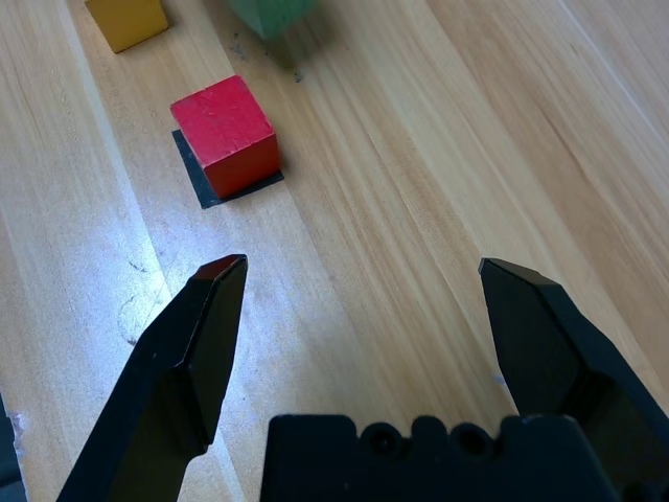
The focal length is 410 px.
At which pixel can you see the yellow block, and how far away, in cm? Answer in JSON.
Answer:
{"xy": [128, 21], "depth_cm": 24.4}

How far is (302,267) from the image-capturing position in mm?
223

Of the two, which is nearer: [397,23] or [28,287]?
[28,287]

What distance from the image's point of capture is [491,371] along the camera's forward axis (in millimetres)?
211

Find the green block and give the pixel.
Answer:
(270,14)

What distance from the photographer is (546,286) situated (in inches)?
3.91

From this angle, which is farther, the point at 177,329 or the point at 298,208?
the point at 298,208

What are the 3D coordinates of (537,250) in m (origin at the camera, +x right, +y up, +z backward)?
(0.117, -0.001, -0.232)

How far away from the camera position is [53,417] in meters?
0.196

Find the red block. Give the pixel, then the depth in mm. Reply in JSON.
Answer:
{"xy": [225, 134], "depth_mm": 201}

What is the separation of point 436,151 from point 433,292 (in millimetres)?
86

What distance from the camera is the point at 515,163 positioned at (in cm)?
24.7

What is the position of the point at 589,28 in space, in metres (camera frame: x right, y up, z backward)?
(0.177, 0.151, -0.280)

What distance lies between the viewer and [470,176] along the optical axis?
0.799ft

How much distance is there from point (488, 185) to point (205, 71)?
7.36 inches

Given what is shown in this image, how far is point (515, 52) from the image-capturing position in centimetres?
27.2

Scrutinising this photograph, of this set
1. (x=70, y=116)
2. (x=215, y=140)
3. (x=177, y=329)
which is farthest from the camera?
(x=70, y=116)

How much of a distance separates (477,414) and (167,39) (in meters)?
0.287

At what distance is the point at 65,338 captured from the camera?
0.207 metres

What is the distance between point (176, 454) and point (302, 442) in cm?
3.7
